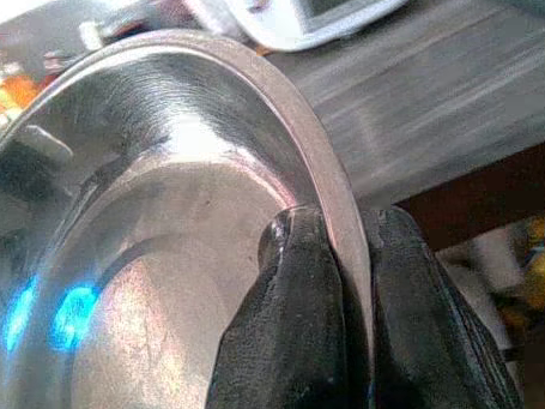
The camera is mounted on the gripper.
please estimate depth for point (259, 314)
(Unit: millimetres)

Maybe 69 millimetres.

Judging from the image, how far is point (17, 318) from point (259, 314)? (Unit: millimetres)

Best guess: 140 millimetres.

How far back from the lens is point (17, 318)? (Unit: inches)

Its depth is about 6.9 inches.

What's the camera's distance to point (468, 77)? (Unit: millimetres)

Approximately 361 millimetres.

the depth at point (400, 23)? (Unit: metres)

Looks like 0.575 metres.

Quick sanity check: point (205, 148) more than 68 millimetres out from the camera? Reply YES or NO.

YES

